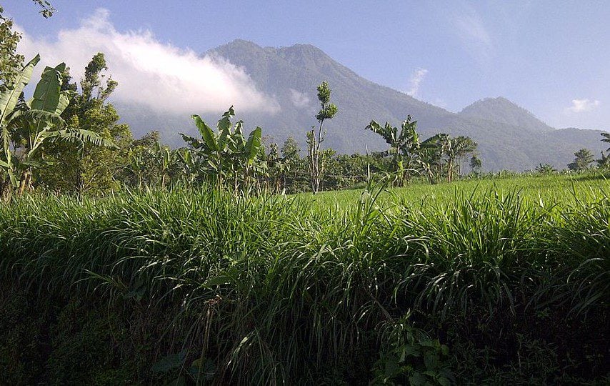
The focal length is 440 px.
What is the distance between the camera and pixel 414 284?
2.97 m

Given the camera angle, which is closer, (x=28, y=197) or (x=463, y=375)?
(x=463, y=375)

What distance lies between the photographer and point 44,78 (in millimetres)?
11234

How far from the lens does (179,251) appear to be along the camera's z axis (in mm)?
3955

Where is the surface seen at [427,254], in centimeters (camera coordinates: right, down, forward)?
(77, 38, 279)

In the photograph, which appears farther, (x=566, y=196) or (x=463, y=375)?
(x=566, y=196)

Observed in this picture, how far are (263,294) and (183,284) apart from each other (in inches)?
34.3

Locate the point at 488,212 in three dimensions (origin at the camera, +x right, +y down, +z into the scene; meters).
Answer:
(1.23, 0.13, 2.97)

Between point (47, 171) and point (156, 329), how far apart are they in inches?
729

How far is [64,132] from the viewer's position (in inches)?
488

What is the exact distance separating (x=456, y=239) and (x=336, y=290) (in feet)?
2.80

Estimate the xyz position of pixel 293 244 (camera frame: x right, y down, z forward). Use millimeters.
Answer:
(-86, 401, 3436)

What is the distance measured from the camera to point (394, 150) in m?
24.3

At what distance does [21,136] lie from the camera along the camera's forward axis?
1330cm

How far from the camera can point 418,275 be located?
9.28 ft

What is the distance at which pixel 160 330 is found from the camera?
3.62 m

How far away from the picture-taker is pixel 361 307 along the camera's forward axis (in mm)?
2934

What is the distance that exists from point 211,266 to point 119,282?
91 centimetres

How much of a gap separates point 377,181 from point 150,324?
7.37ft

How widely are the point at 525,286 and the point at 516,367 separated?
0.49 metres

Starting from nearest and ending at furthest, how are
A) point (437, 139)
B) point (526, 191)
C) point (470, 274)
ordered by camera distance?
point (470, 274) → point (526, 191) → point (437, 139)

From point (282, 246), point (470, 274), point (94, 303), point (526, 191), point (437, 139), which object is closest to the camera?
point (470, 274)

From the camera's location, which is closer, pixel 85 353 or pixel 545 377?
pixel 545 377
